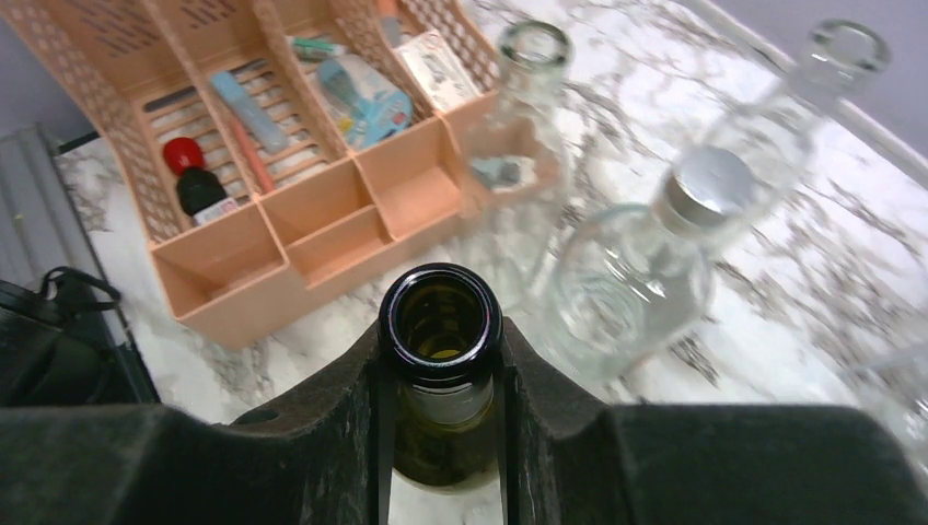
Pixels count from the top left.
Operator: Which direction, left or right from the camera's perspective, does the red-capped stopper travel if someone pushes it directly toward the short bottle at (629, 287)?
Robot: right
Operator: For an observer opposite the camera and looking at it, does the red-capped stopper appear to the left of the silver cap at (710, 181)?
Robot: no
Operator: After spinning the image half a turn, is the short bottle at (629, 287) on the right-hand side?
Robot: no
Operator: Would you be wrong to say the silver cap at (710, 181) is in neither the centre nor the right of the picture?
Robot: yes
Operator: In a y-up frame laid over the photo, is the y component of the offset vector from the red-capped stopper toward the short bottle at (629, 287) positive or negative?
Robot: negative
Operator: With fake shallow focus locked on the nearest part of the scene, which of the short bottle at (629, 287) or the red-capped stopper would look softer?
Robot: the red-capped stopper
